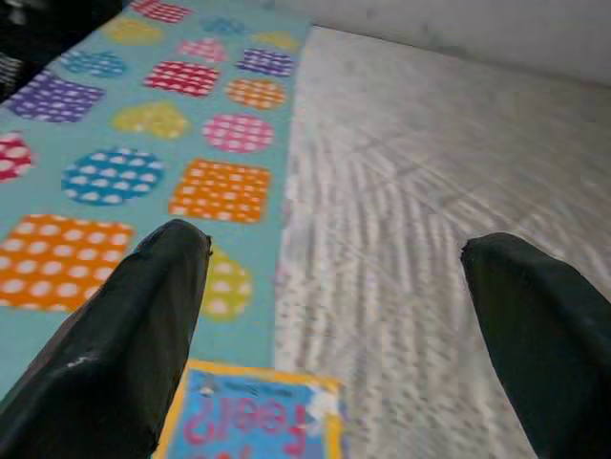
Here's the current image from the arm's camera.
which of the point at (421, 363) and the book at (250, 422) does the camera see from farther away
The point at (421, 363) is further.
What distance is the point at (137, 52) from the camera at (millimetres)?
Its depth is about 856 mm.
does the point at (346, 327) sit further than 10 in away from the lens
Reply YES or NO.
YES
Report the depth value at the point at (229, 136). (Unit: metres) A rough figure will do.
Somewhere near 0.70 m.
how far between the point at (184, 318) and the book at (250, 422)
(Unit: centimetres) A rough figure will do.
Just about 31 cm.
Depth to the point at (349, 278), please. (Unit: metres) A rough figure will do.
Maybe 0.51 m.
